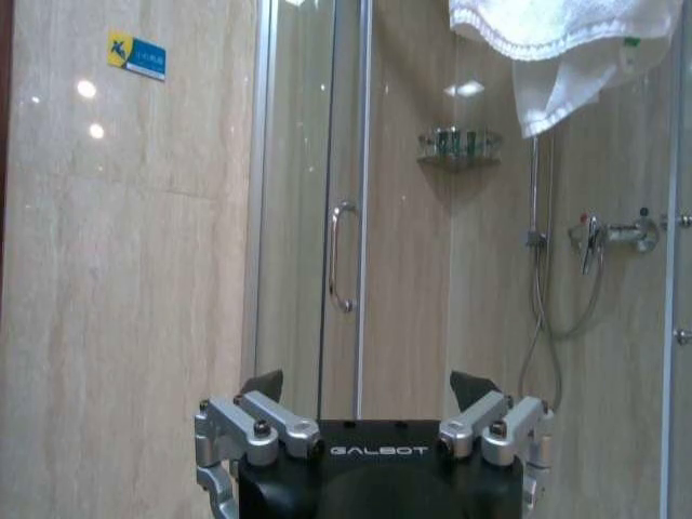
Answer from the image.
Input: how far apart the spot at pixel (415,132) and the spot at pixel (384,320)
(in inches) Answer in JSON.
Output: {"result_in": 21.6}
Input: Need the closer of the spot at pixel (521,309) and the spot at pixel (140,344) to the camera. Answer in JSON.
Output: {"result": "spot at pixel (140,344)"}
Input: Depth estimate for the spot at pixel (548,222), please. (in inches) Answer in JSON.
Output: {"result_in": 43.9}
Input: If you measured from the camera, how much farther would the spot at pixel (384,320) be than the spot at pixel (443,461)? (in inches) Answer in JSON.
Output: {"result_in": 44.3}
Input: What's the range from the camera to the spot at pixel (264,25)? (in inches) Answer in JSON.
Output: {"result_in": 39.0}
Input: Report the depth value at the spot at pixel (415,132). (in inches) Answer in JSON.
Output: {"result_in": 52.4}
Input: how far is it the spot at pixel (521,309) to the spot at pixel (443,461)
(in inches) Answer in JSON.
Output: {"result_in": 46.5}
